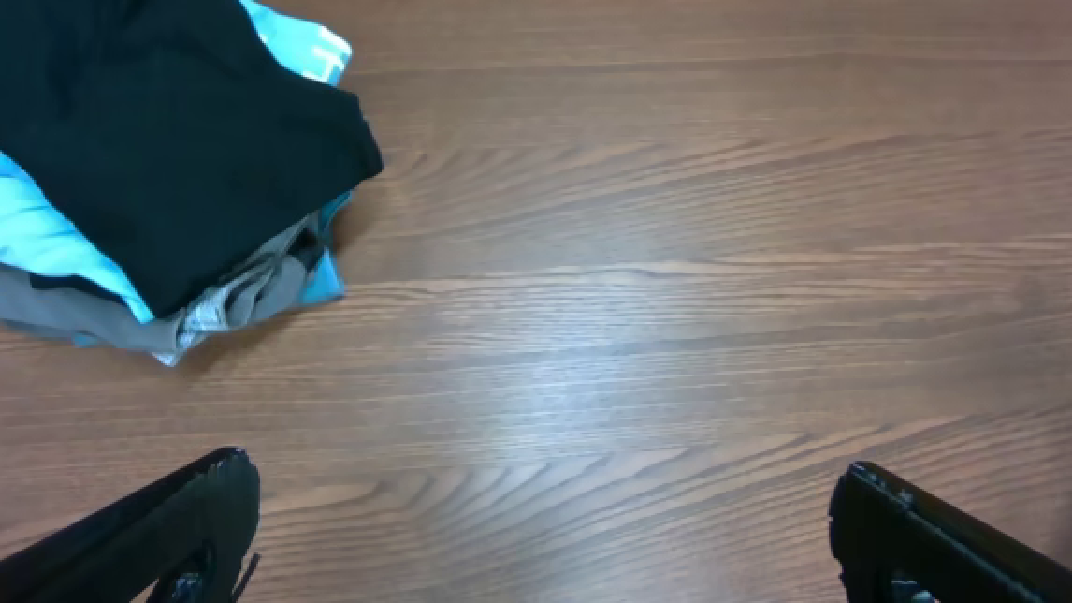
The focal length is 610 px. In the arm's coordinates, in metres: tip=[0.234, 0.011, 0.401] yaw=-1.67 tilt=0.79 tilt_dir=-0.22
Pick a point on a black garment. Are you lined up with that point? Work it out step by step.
Black garment: at (156, 107)
Going straight down, the gripper lands at: (482, 472)
Offset right in the picture ≈ -0.223 m
Offset up in the picture ≈ 0.217 m
Picture right, in the arm's axes = (cos(yaw), sin(yaw)) = (cos(-1.67), sin(-1.67)) = (-0.099, -0.995)
Picture up, in the arm's axes = (-sin(yaw), cos(yaw)) = (0.995, -0.099)
Move = offset right · picture right + offset up · picture up = -0.223 · (-0.099, -0.995) + 0.217 · (0.995, -0.099) = (0.238, 0.200) m
Target = tip + move = (0.234, 0.011) + (0.238, 0.200) = (0.472, 0.211) m
Length of the move = √(0.238² + 0.200²) = 0.311 m
Lined up (within 0.02 m)? 0.311 ≥ 0.02, so no
